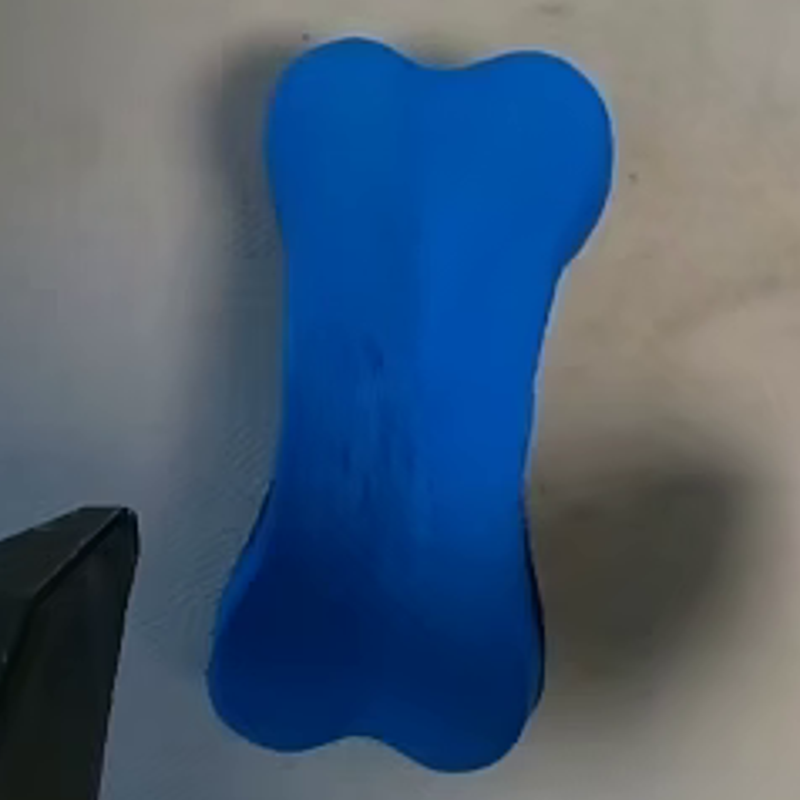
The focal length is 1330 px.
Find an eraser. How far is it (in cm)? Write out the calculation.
Pixel: (411, 391)
Endpoints: (377, 740), (448, 65)
Size in the image = √((448 − 377)² + (740 − 65)²) = 679 px
Actual size ≈ 6.5 cm
Depth = focal length × actual size ÷ size in the image = 1330 × 6.5 ÷ 679 = 12.7 cm
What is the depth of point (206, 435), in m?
0.143
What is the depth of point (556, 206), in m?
0.127
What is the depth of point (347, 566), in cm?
12.9
